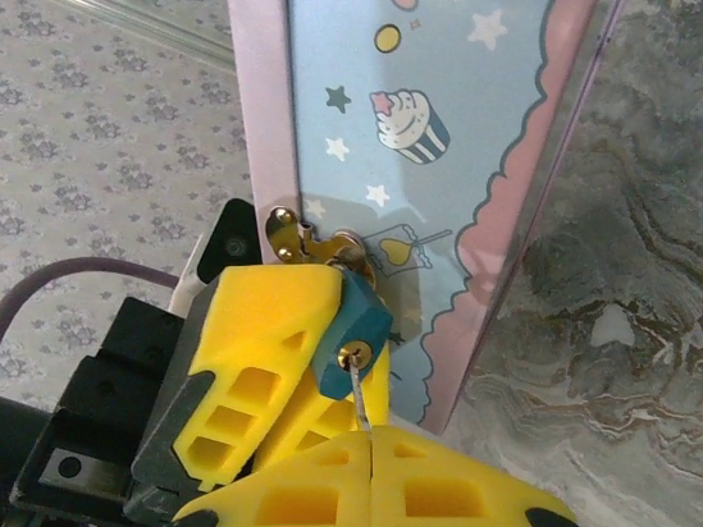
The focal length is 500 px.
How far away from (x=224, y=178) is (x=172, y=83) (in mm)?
168

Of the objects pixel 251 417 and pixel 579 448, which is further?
pixel 579 448

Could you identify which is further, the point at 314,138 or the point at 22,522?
the point at 22,522

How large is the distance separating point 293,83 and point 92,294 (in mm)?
674

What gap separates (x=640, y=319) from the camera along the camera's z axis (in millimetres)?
184

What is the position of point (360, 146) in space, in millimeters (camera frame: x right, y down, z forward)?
(2, -26, 110)

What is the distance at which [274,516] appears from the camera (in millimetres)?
72

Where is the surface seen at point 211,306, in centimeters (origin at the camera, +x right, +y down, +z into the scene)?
(-3.6, 1.1, 13.1)

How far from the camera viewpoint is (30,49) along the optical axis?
722mm

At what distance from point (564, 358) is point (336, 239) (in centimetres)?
13.7

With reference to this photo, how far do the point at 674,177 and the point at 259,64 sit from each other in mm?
165

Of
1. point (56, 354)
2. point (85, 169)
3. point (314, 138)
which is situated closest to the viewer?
point (314, 138)

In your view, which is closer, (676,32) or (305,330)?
(305,330)

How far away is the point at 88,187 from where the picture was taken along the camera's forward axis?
0.711 metres

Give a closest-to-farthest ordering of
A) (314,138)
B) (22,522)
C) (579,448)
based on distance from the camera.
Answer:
(314,138) < (22,522) < (579,448)

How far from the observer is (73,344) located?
2.186ft

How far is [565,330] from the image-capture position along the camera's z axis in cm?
22.0

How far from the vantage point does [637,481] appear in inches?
6.53

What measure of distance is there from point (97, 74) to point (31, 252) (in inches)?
10.99

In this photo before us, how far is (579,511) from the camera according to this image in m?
0.184

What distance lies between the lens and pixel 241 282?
13.2 centimetres

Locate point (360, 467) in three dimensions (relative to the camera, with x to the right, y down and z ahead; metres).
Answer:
(0.001, 0.031, 0.076)

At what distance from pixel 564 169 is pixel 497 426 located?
136 millimetres
